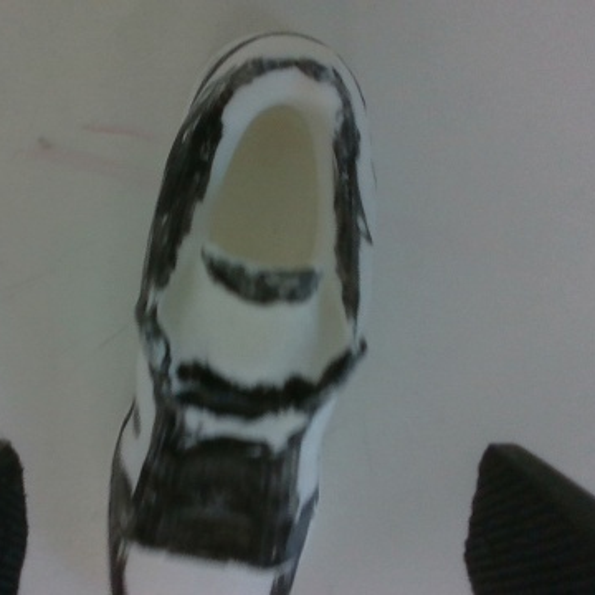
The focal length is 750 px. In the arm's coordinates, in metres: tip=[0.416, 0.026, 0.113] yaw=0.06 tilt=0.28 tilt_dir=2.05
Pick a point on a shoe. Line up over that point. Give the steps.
Shoe: pixel (245, 440)
Going straight down, the gripper lands at: (262, 415)
Offset right in the image ≈ -0.004 m
Offset up in the image ≈ -0.007 m
Image right, in the arm's axes = (cos(yaw), sin(yaw)) = (cos(0.06), sin(0.06)) = (0.998, 0.060)
Image up, in the arm's axes = (-sin(yaw), cos(yaw)) = (-0.060, 0.998)
Move = offset right · image right + offset up · image up = -0.004 · (0.998, 0.060) + (-0.007) · (-0.060, 0.998) = (-0.004, -0.007) m
Goal = tip + move = (0.416, 0.026) + (-0.004, -0.007) = (0.412, 0.019) m
Distance to move = √((-0.004)² + (-0.007)²) = 0.008 m
Lined up before moving (within 0.02 m)? 0.008 < 0.02, so yes
